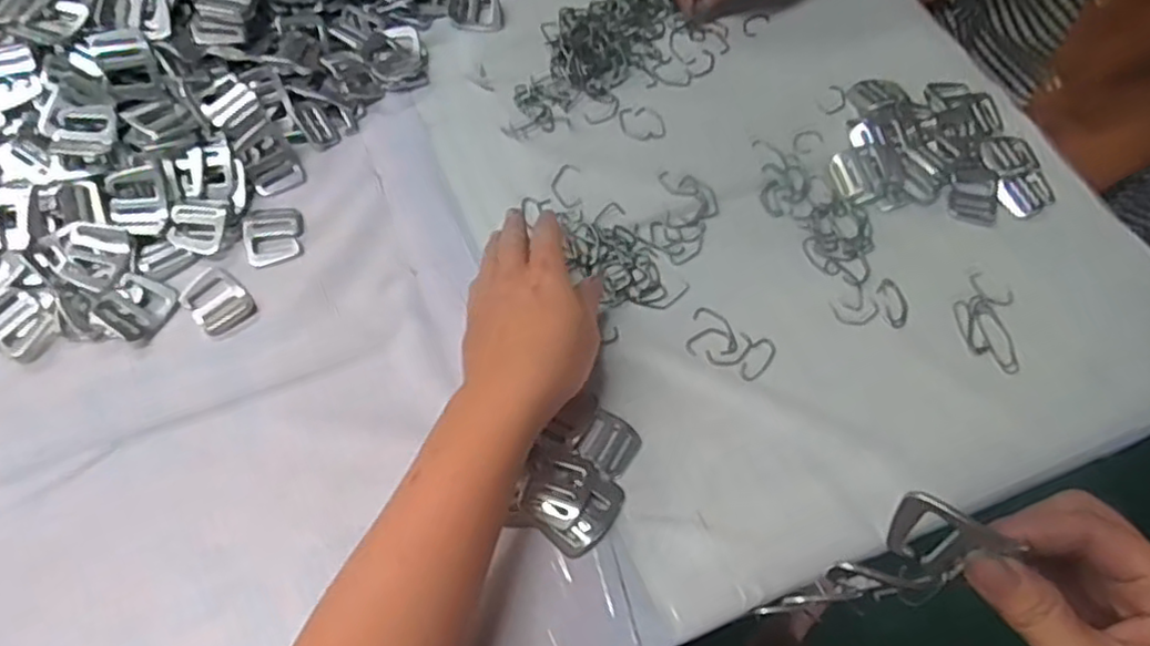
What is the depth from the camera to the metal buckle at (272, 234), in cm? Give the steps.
Opposite edges: (242, 231), (303, 231)
Physical size parallel to the image plane: about 4.2 cm
Size in the image = 303 - 242 = 61 px
Focal length: about 740 px
Distance = focal length * physical size / size in the image = 740 * 4.2 / 61 = 51.0 cm
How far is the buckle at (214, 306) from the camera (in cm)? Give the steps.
Opposite edges: (197, 276), (239, 325)
Physical size parallel to the image plane: about 4.2 cm
Size in the image = sqrt((239 - 197)^2 + (325 - 276)^2) = 65 px
Distance = focal length * physical size / size in the image = 740 * 4.2 / 65 = 47.8 cm
